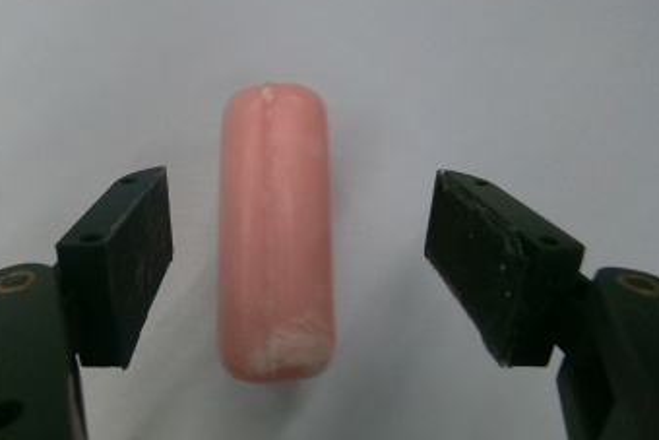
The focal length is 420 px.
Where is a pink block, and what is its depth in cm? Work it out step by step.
Position in the image: (280, 233)
Opposite edges: (277, 84), (277, 380)
Size in the image = 380 - 84 = 296 px
Actual size ≈ 7.7 cm
Distance from the camera = focal length · actual size / size in the image = 420 · 7.7 / 296 = 10.9 cm
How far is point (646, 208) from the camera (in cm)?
16.5
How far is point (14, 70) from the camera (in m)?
0.17
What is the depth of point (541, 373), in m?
0.15
